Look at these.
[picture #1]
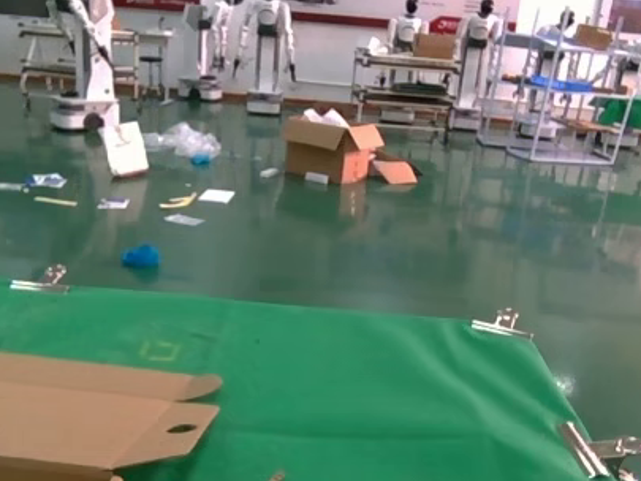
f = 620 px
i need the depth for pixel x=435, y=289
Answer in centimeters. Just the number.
288
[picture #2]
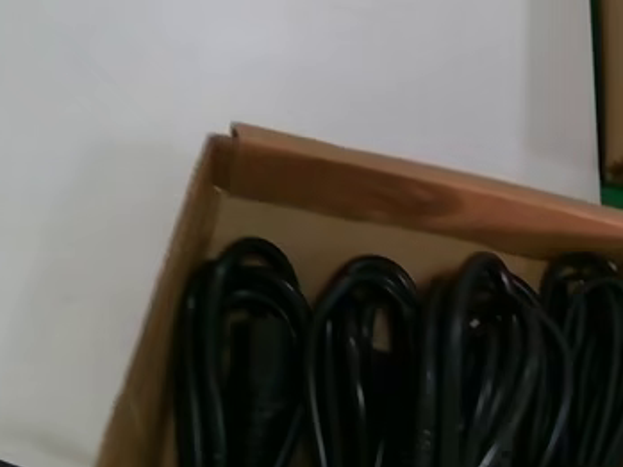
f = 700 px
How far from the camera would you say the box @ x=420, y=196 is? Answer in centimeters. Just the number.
26
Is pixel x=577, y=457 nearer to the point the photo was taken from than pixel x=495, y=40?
Yep
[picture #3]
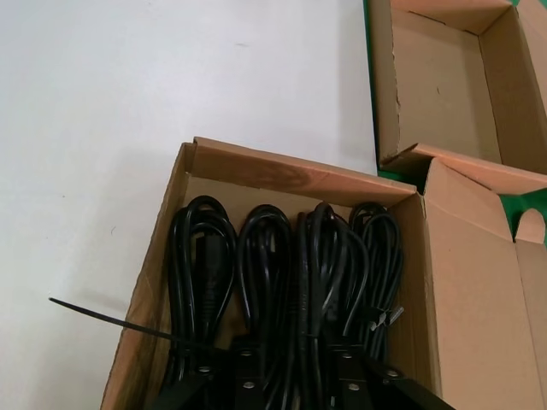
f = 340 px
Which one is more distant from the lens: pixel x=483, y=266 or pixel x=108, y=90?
pixel x=483, y=266
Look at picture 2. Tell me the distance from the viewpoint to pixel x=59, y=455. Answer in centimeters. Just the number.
25
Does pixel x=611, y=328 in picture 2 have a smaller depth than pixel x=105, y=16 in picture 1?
Yep
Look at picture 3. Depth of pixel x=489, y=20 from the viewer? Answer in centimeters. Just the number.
43
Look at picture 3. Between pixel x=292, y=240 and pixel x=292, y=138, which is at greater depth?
pixel x=292, y=138
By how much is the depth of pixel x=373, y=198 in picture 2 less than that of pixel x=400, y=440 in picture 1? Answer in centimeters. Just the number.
29
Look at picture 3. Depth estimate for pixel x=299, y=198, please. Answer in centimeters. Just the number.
29
